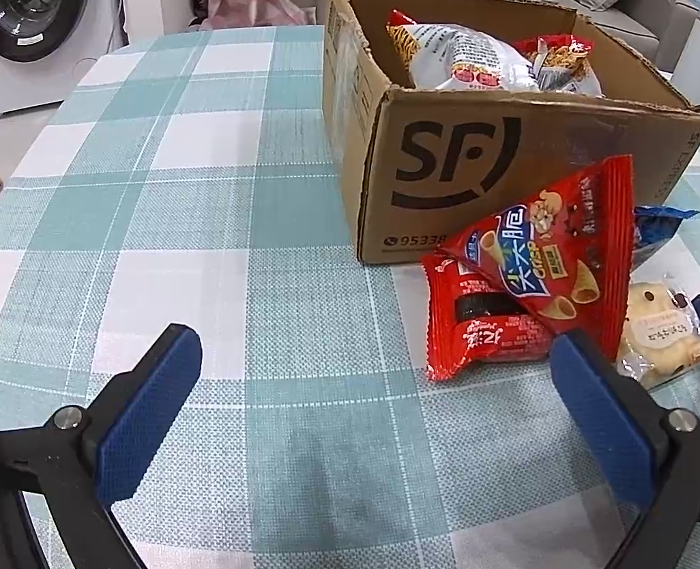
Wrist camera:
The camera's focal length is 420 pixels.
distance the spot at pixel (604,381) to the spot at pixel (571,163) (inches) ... 7.0
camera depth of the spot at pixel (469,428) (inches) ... 8.4
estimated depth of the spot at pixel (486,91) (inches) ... 6.9
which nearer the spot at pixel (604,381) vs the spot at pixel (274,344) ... spot at pixel (604,381)
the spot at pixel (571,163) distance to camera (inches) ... 8.5
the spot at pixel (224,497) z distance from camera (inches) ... 7.3
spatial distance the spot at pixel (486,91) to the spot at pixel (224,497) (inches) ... 9.3
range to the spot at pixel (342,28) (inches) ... 9.7
